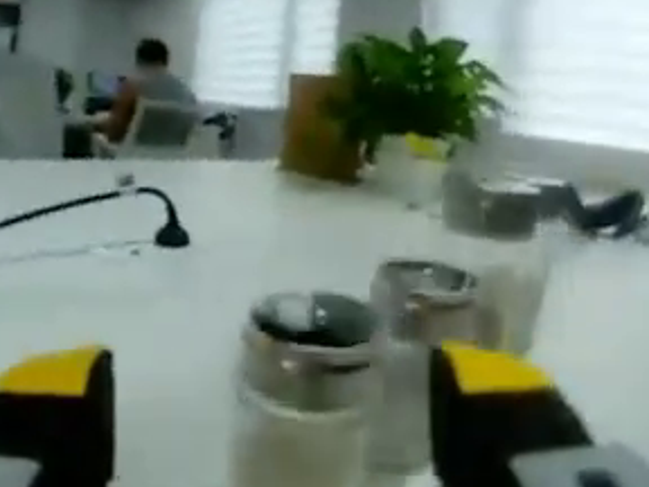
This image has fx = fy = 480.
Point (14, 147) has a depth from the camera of 1070 millimeters.
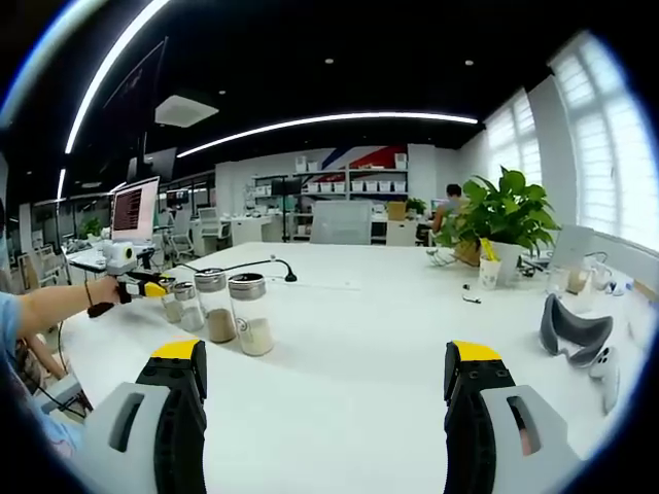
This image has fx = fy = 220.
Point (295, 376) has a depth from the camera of 257 millimeters.
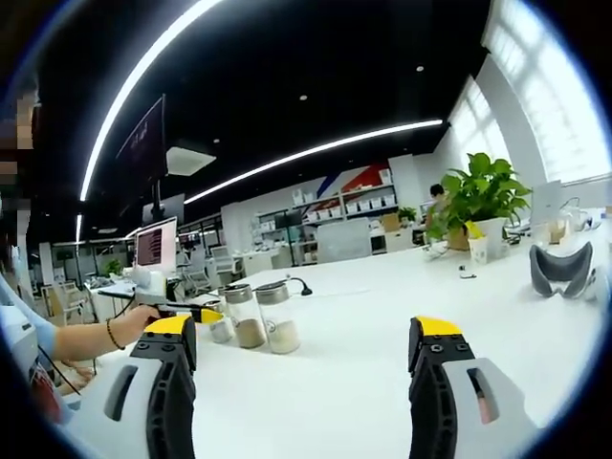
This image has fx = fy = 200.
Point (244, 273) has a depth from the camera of 3829 millimeters.
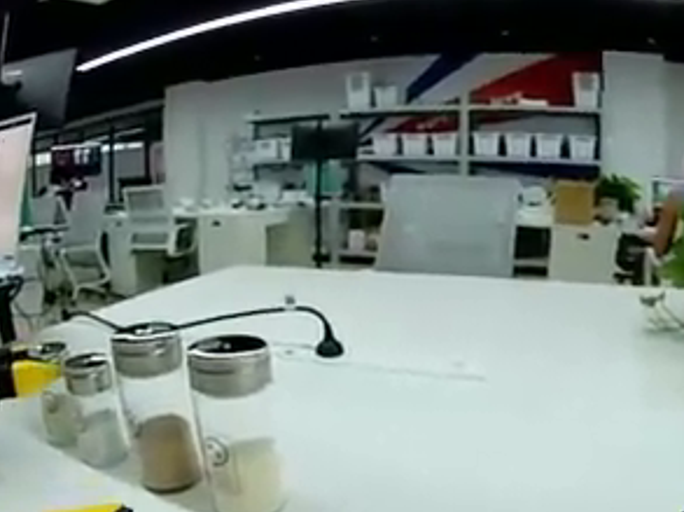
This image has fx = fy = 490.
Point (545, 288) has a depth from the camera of 1029 millimeters.
